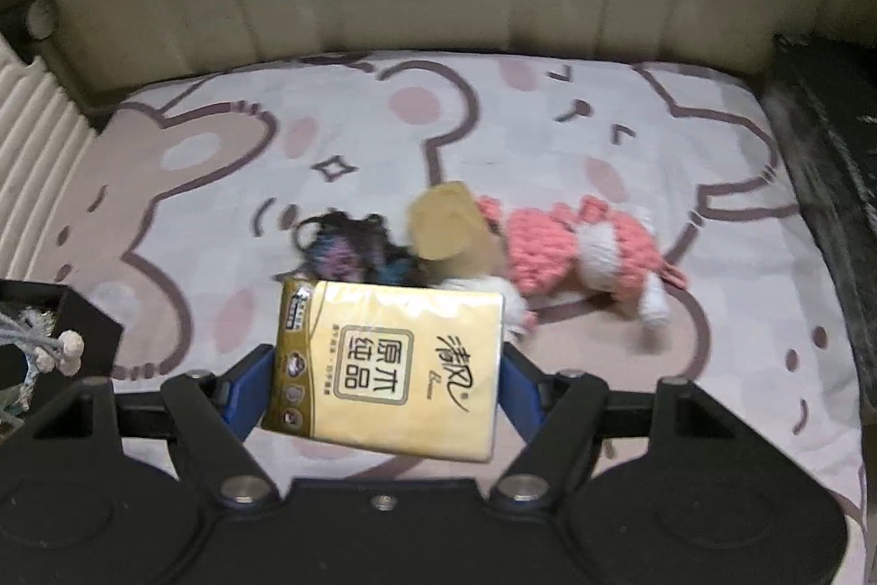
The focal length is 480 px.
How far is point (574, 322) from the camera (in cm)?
28.8
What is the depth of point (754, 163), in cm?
33.9
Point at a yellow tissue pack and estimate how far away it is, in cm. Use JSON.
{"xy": [376, 366], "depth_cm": 13.0}
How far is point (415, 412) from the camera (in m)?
0.124
